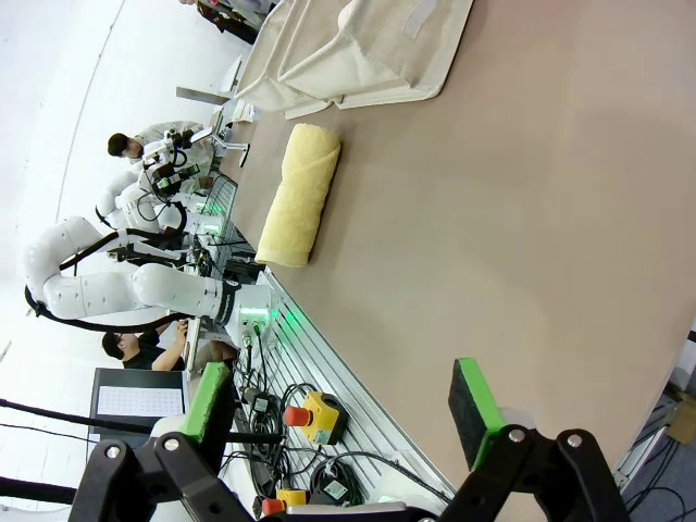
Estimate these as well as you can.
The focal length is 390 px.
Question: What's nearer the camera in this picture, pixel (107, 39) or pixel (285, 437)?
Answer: Pixel (285, 437) is nearer the lens.

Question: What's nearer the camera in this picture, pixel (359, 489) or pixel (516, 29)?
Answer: Pixel (516, 29) is nearer the lens.

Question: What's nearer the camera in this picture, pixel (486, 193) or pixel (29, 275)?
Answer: Pixel (486, 193) is nearer the lens.

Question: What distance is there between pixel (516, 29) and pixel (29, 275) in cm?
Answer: Approximately 114.2 cm.

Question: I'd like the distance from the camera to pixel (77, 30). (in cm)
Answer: It's about 364.1 cm away.

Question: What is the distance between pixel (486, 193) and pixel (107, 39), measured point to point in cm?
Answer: Around 571.1 cm.

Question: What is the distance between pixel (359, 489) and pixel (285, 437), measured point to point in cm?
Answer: approx 31.9 cm

